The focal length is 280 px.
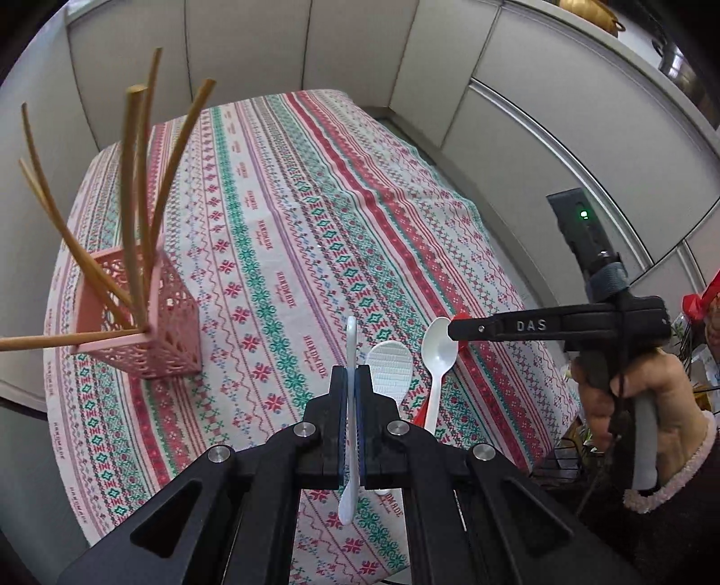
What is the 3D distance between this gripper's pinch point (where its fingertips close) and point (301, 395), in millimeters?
111

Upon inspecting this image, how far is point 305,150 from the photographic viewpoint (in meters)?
0.380

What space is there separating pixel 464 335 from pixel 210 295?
23.8 centimetres

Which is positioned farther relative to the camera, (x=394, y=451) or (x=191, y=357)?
(x=191, y=357)

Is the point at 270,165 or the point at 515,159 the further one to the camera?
the point at 515,159

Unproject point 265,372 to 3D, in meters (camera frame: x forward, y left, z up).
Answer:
(0.227, 0.075, -0.059)

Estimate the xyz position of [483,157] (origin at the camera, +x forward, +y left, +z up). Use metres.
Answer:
(0.717, -0.417, 0.466)

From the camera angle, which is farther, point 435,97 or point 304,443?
point 435,97

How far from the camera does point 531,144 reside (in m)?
0.537

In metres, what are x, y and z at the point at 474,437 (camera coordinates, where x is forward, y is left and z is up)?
(0.229, -0.119, -0.130)

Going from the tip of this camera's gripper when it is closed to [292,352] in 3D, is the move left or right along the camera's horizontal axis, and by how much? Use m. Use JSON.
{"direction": "left", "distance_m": 0.053}

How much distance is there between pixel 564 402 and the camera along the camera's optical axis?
0.258m

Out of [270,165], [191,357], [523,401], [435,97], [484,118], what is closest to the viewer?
[191,357]

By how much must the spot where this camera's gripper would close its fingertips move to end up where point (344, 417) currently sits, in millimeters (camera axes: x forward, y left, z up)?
(-40, 2, -5)

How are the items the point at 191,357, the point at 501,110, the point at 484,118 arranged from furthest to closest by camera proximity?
the point at 484,118
the point at 501,110
the point at 191,357

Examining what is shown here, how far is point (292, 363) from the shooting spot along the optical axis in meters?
0.235

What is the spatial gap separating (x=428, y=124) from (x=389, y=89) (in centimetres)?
28.2

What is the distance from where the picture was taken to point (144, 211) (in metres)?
0.118

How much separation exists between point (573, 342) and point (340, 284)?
21.4 centimetres

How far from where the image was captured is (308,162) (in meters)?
0.366

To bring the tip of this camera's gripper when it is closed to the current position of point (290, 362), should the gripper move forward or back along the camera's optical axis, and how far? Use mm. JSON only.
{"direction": "forward", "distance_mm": 104}

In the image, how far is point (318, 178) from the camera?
1.161 ft

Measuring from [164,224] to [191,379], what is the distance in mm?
206

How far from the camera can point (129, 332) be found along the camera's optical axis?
125 mm

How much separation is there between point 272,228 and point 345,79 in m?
0.961

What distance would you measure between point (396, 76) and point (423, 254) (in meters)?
1.074

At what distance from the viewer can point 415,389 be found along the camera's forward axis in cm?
24.3
